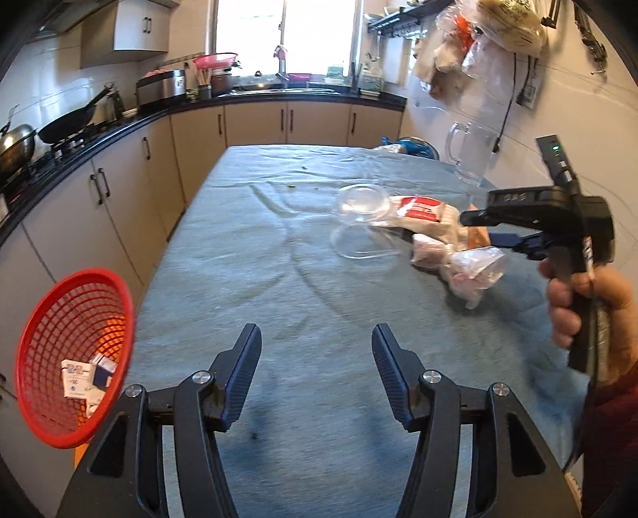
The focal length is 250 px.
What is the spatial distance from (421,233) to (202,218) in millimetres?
268

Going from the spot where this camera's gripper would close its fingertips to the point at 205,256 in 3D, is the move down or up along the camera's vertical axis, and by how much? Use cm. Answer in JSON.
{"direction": "up", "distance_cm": 4.5}

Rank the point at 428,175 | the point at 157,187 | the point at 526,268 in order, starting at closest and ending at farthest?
the point at 526,268 < the point at 428,175 < the point at 157,187

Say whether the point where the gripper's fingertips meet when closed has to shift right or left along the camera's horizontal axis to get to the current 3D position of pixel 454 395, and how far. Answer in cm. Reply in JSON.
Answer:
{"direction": "right", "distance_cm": 4.6}

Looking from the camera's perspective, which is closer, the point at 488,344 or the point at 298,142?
the point at 488,344

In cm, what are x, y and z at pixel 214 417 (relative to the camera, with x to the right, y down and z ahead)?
(-3.2, 4.8, 6.1)

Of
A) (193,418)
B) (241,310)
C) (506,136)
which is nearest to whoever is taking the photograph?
(193,418)

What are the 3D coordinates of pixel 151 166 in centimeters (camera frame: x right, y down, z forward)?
(-86.3, -51.8, 98.8)

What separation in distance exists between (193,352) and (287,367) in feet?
0.24

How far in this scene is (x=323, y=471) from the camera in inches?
4.23

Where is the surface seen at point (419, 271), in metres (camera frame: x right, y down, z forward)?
(0.109, 0.006, 0.246)

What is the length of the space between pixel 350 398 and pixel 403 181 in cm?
40.0

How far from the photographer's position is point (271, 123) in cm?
122.5

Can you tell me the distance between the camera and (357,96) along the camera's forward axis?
125.7 cm

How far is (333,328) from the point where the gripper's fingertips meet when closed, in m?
0.06

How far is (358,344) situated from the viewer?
179 mm

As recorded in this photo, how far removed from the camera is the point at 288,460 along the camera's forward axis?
0.367ft

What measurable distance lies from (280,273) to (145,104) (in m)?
1.57

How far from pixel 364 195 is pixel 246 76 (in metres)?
1.87

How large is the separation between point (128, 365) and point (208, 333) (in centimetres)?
7.5

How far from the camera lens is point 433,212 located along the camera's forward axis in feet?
0.87

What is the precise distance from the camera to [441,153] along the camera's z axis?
0.94 meters

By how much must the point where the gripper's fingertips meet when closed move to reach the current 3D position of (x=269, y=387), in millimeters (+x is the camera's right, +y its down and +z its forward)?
(-32, 47, 17)

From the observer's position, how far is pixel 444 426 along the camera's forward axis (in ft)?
0.17

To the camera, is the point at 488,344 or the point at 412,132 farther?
the point at 412,132

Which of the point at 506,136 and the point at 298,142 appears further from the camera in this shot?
the point at 298,142

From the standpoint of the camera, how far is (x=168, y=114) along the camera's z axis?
1046 millimetres
